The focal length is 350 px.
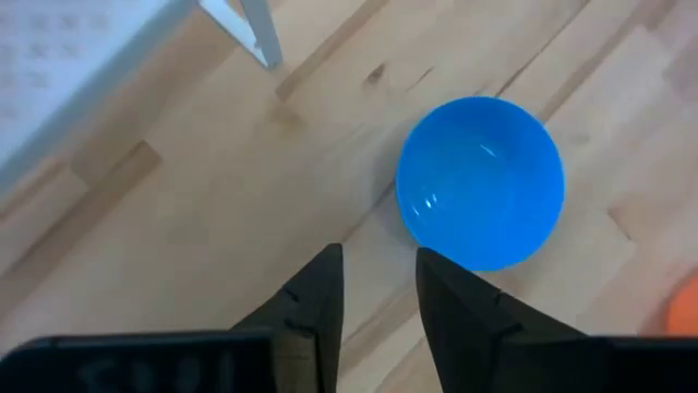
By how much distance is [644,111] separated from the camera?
0.985ft

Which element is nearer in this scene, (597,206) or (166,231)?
(166,231)

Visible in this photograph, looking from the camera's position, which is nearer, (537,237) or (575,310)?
(537,237)

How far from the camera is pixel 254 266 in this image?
0.887 feet

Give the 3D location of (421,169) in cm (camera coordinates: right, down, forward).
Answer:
(5.4, -2.3, 27.3)

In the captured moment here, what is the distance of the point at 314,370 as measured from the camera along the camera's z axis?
0.209ft

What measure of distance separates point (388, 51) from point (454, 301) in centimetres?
25.1

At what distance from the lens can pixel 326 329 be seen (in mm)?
74

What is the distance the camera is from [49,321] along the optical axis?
25.7 centimetres

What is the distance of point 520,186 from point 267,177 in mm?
197

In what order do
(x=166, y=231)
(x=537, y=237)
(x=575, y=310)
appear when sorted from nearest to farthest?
(x=537, y=237) < (x=166, y=231) < (x=575, y=310)

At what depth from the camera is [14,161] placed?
133 mm

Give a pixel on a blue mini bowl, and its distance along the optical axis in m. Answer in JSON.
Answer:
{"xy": [480, 180], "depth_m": 0.281}

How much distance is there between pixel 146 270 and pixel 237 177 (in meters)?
0.10

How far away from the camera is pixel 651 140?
11.82 inches

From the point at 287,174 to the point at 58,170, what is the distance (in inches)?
6.67

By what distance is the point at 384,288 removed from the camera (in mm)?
278

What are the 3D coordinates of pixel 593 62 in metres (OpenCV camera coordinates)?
(0.206, -0.116, 0.298)
